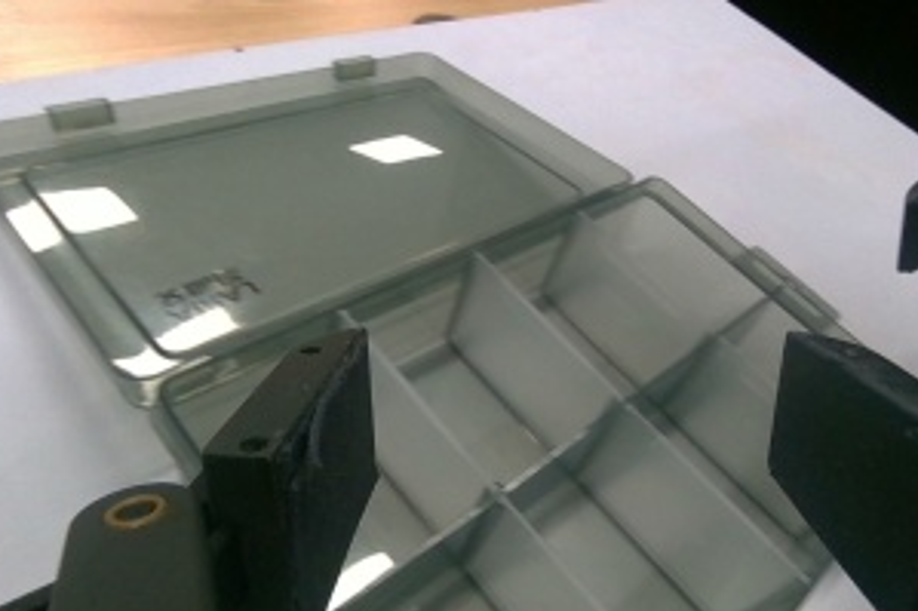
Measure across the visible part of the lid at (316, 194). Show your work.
True span ~ 20.2 cm
Opposite edges: (39, 259), (565, 136)
Span in pixels = sqrt((565 - 39)**2 + (259 - 136)**2) = 540 px
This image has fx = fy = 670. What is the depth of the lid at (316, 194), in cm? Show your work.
Depth = focal length * true span / span in pixels = 670 * 20.2 / 540 = 25.1 cm
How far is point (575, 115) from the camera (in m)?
0.351
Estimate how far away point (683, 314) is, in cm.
21.6
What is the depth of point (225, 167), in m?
0.254
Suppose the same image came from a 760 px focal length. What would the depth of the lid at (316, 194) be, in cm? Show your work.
Depth = focal length * true span / span in pixels = 760 * 20.2 / 540 = 28.4 cm
